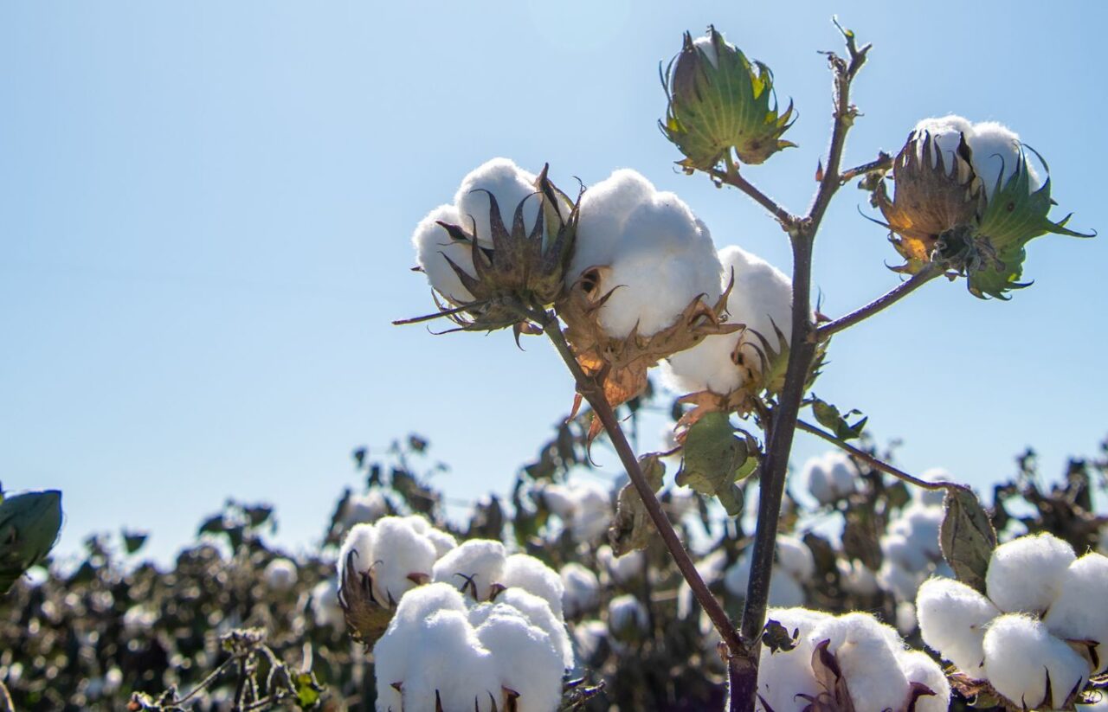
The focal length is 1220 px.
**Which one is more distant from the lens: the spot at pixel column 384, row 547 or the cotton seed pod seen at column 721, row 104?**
The spot at pixel column 384, row 547.

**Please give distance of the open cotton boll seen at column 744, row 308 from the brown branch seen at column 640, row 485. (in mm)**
Approximately 72 millimeters.

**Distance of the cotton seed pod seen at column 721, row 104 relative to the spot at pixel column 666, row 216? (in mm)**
Approximately 47 millimeters.

